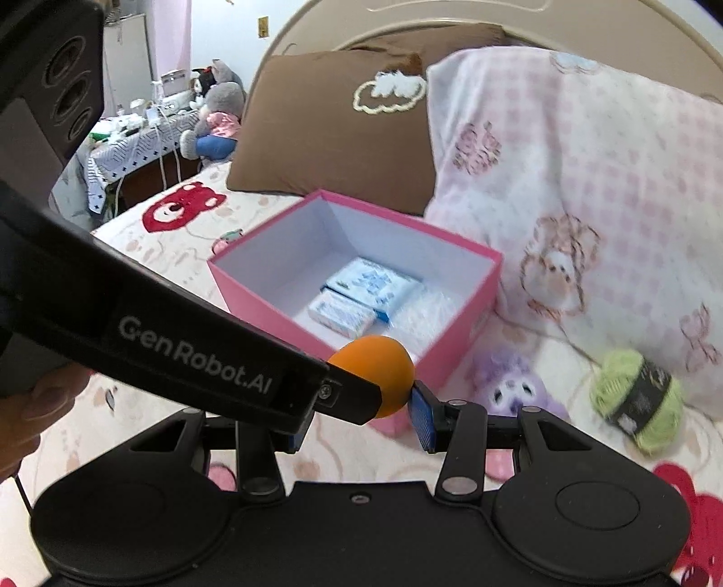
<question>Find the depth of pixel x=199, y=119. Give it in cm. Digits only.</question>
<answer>108.8</answer>
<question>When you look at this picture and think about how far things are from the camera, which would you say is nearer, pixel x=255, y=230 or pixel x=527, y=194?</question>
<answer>pixel x=527, y=194</answer>
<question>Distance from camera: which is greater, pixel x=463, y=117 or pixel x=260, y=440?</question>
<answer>pixel x=463, y=117</answer>
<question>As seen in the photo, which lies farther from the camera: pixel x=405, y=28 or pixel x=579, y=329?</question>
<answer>pixel x=405, y=28</answer>
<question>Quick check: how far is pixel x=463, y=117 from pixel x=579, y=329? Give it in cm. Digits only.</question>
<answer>30.9</answer>
